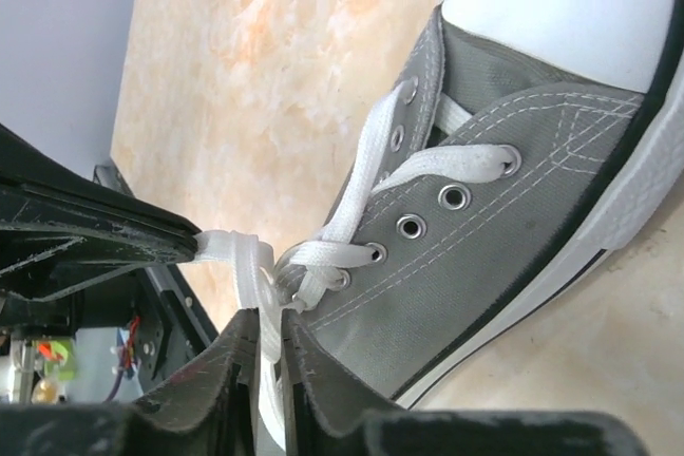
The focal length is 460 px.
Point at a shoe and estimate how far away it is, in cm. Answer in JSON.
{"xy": [535, 127], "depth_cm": 12.0}
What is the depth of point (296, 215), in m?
0.280
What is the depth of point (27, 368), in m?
1.318
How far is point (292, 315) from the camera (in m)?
0.136
